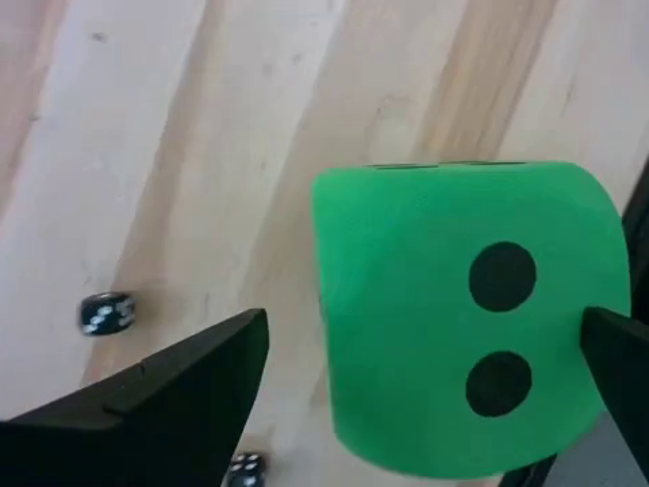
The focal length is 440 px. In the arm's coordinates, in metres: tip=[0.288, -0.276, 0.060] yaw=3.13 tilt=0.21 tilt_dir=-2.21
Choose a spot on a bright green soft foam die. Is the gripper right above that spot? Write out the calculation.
Bright green soft foam die: pixel (472, 250)
Where the gripper would land: (428, 324)
Error right in the picture ≈ 0.009 m
Error up in the picture ≈ 0.019 m
Picture right, in the arm's axes = (cos(yaw), sin(yaw)) = (cos(3.13), sin(3.13)) = (-1.000, 0.012)
Picture up, in the arm's axes = (-sin(yaw), cos(yaw)) = (-0.012, -1.000)
Move = error right · picture right + error up · picture up = 0.009 · (-1.000, 0.012) + 0.019 · (-0.012, -1.000) = (-0.009, -0.019) m
New position = tip + move = (0.288, -0.276) + (-0.009, -0.019) = (0.279, -0.295) m
Length of the move = √((-0.009)² + (-0.019)²) = 0.021 m
Lined up (within 0.02 m)? 0.021 ≥ 0.02, so no
